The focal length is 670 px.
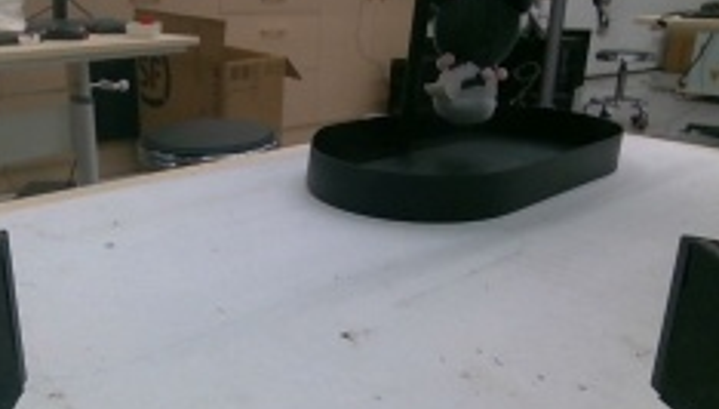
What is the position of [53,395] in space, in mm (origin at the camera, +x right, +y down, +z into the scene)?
(-106, 66, 219)

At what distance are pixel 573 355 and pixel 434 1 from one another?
1.131 feet

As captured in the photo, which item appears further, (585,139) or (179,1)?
(179,1)

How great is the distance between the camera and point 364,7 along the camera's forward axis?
3.324 m

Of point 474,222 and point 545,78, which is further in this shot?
point 545,78

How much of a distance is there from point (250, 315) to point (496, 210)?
0.196 metres

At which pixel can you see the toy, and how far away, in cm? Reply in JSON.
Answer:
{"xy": [471, 41], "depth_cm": 52.2}

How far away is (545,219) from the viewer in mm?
429

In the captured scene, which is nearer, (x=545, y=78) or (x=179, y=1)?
(x=179, y=1)

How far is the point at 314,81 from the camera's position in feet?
10.640

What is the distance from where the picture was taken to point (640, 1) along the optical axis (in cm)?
418.1

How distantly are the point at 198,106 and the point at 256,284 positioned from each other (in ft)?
7.043

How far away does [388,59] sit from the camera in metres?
3.550

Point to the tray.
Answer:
[462,170]

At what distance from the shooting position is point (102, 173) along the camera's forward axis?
2.561m

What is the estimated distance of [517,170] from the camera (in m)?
0.432

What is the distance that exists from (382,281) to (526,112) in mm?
375

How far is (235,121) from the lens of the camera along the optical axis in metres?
1.584

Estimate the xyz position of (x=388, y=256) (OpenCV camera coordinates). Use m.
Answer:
(0.014, 0.028, 0.360)
